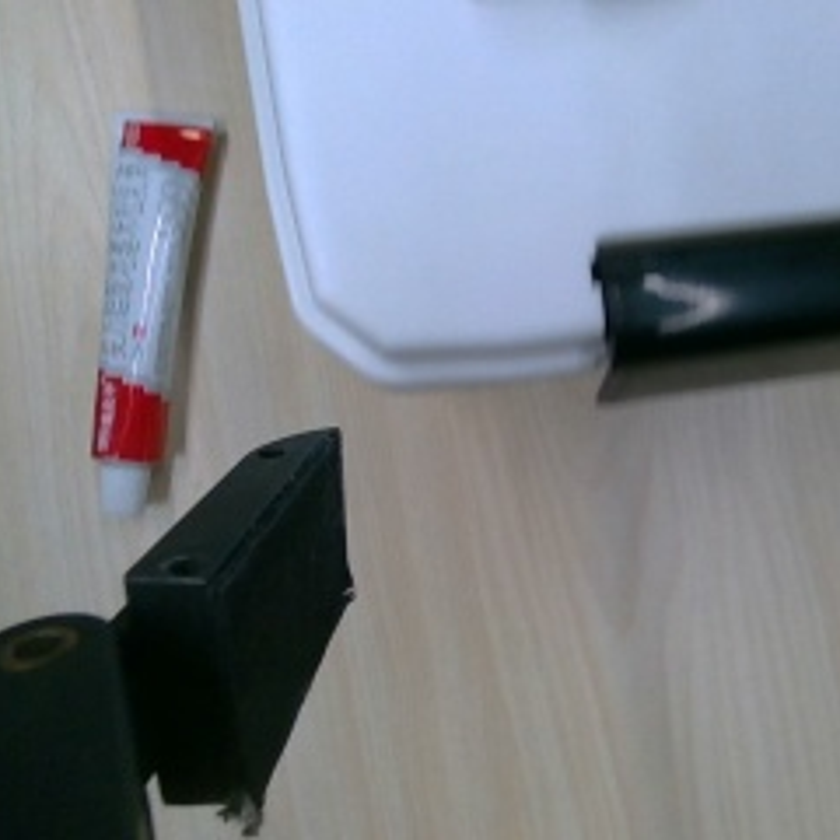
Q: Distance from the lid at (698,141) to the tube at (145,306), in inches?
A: 7.4 in.
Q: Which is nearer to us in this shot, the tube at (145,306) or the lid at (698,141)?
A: The lid.
